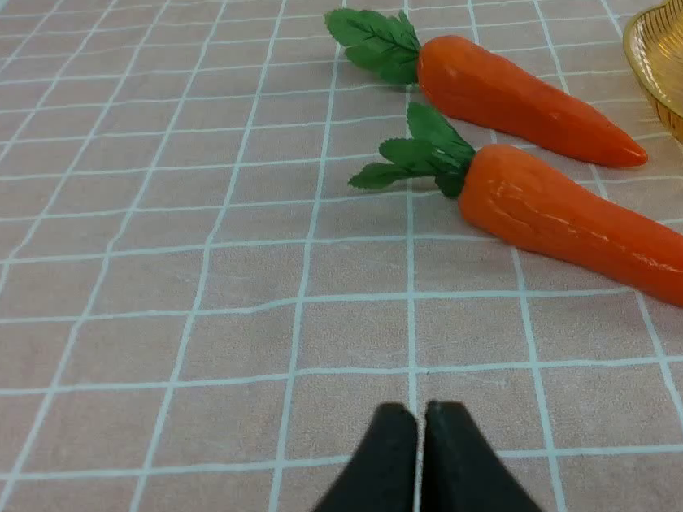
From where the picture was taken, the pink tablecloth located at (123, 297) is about 33.5 cm away.
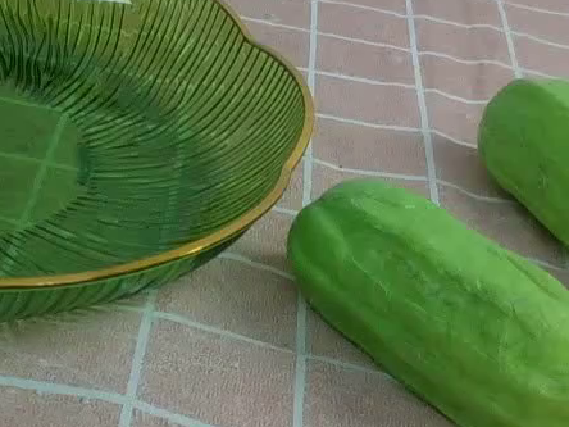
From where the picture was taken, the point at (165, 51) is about 45.4 cm away.
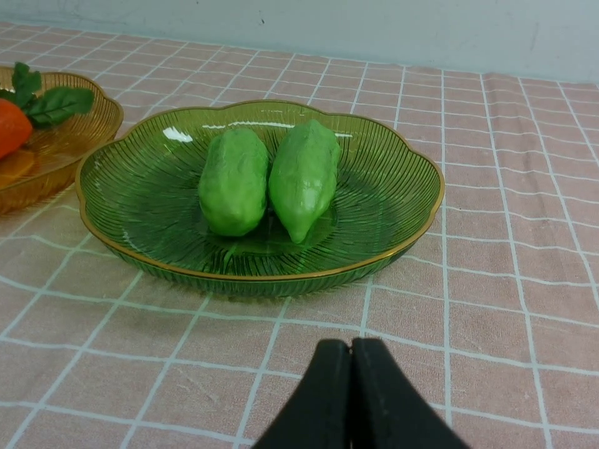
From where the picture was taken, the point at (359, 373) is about 9.8 cm away.
